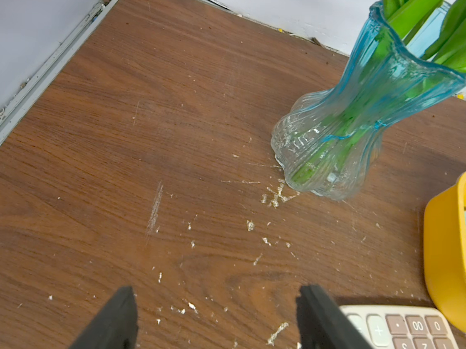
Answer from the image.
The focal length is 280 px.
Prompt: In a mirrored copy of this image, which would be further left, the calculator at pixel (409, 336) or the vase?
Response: The calculator

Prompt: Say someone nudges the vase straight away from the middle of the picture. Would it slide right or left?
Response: Right

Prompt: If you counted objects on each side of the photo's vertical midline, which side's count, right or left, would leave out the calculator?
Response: Left

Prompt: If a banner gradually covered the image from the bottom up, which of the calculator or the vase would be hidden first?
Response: The calculator

